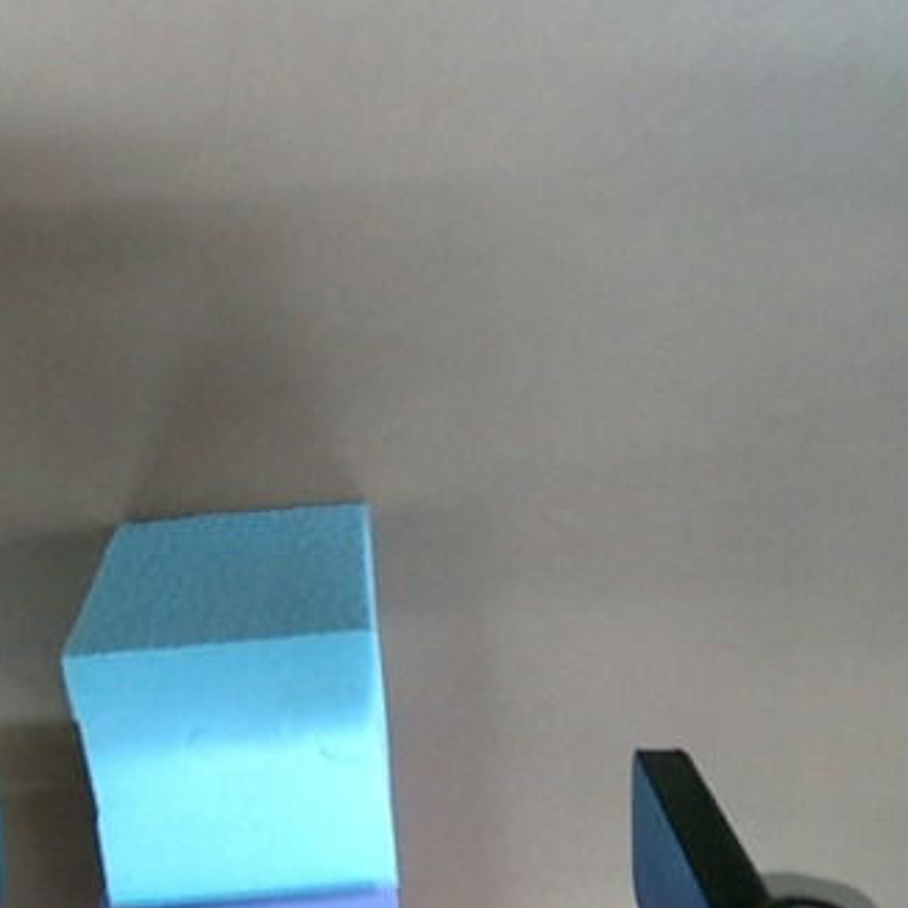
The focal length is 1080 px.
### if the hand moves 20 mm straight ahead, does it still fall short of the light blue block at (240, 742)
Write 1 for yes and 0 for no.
1

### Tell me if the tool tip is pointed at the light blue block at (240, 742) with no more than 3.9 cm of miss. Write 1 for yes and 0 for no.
1

